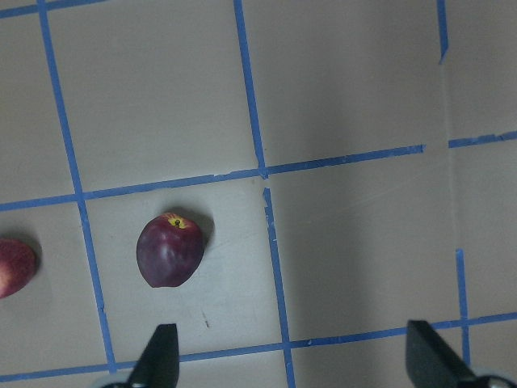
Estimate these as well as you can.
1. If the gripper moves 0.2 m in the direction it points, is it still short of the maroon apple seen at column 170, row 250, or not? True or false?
True.
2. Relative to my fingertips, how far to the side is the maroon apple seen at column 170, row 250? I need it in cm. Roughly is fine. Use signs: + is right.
-12
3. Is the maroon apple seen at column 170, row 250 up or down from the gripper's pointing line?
down
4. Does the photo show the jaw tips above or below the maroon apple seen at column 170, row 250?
Below.
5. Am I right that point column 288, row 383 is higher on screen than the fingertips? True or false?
False.
